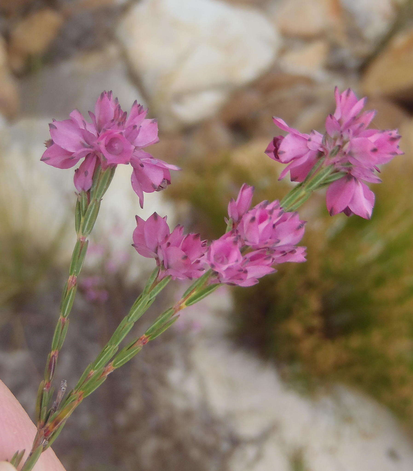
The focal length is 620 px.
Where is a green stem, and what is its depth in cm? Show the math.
Location: (307, 187)
Edges: (283, 208), (332, 165)
Span in the image = √((332 − 283)² + (208 − 165)²) = 65 px
Actual span ≈ 1.0 cm
Distance = focal length × actual span ÷ span in the image = 620 × 1.0 ÷ 65 = 9.5 cm
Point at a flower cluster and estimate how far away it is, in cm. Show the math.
Location: (109, 145)
Edges: (50, 131), (178, 168)
Span in the image = √((178 − 50)² + (168 − 131)²) = 133 px
Actual span ≈ 2.1 cm
Distance = focal length × actual span ÷ span in the image = 620 × 2.1 ÷ 133 = 9.8 cm
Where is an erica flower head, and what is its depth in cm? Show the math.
Location: (340, 154)
Edges: (274, 138), (402, 153)
Span in the image = √((402 − 274)² + (153 − 138)²) = 129 px
Actual span ≈ 2.0 cm
Distance = focal length × actual span ÷ span in the image = 620 × 2.0 ÷ 129 = 9.6 cm
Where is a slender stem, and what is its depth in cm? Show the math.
Location: (132, 316)
Edges: (21, 469), (321, 159)
Span in the image = √((321 − 21)² + (469 − 159)²) = 431 px
Actual span ≈ 6.9 cm
Distance = focal length × actual span ÷ span in the image = 620 × 6.9 ÷ 431 = 9.9 cm
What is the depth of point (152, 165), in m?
0.10
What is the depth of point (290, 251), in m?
0.09
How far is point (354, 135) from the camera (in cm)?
9.7
